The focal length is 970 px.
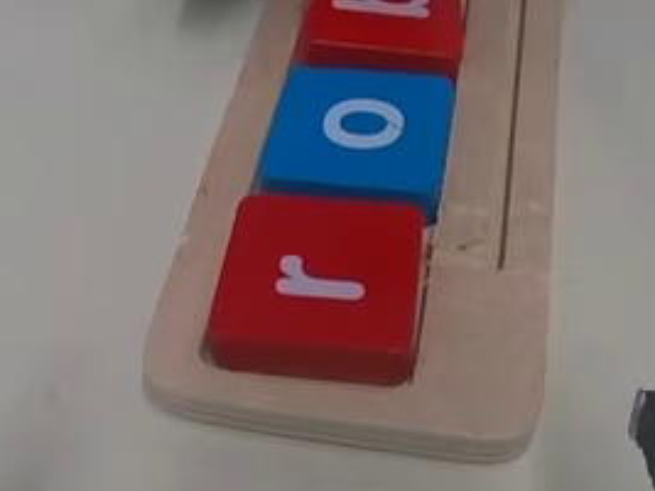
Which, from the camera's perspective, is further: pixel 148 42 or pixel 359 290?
pixel 148 42

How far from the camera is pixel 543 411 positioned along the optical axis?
0.478ft

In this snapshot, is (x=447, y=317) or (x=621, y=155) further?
(x=621, y=155)

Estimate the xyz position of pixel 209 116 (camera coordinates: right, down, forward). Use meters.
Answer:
(-0.023, -0.025, 0.190)

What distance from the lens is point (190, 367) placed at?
14.1 centimetres

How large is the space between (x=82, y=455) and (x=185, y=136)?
71mm

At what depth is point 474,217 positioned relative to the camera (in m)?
0.159

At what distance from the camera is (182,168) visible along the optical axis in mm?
181

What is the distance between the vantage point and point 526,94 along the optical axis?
18.3 centimetres

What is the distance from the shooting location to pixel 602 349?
0.510 feet

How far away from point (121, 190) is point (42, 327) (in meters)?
0.033

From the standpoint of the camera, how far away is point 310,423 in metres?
0.136

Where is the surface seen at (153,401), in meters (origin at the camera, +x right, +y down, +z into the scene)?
(-0.027, 0.024, 0.143)

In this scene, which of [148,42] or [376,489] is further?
[148,42]

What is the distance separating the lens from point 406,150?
6.39 inches

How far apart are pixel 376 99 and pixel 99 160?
5.3cm

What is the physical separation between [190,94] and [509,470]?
3.91 inches

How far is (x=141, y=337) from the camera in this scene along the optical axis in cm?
15.5

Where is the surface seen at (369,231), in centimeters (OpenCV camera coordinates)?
(0.6, -0.2, 15.0)

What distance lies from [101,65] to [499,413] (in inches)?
4.49
